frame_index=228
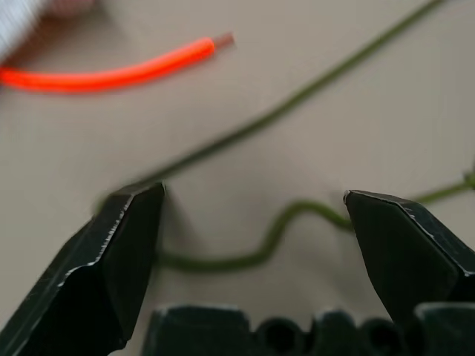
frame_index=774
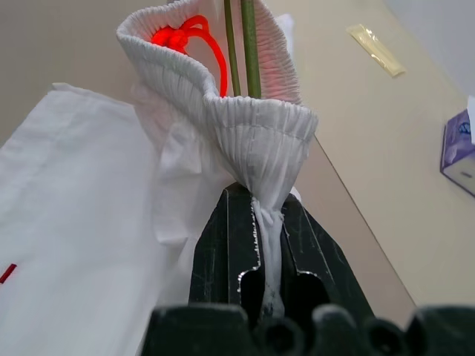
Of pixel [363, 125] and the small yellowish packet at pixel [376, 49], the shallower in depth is pixel [363, 125].
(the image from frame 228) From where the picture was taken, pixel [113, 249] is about 61mm away.
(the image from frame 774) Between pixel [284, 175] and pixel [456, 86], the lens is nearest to pixel [284, 175].
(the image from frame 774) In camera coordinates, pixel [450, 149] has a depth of 416mm.
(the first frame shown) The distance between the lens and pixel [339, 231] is 109mm.
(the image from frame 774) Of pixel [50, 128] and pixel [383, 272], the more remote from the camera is pixel [383, 272].
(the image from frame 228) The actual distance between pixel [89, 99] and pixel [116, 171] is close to 31mm.
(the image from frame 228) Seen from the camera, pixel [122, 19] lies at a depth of 122mm.
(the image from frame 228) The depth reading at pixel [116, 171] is 103mm.
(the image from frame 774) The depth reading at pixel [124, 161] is 246mm.
